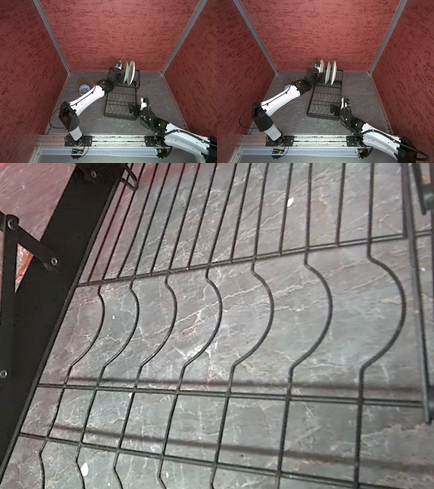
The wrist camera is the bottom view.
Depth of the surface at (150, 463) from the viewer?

roughly 10.7 inches

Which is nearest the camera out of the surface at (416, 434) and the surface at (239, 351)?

the surface at (416, 434)

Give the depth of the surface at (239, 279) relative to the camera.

roughly 12.0 inches

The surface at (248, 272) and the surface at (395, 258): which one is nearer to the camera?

the surface at (395, 258)

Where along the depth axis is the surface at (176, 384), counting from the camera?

roughly 11.4 inches

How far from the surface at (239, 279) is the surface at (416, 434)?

roughly 5.7 inches

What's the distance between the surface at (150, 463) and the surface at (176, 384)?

roughly 2.0 inches

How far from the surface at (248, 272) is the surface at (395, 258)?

roughly 3.7 inches

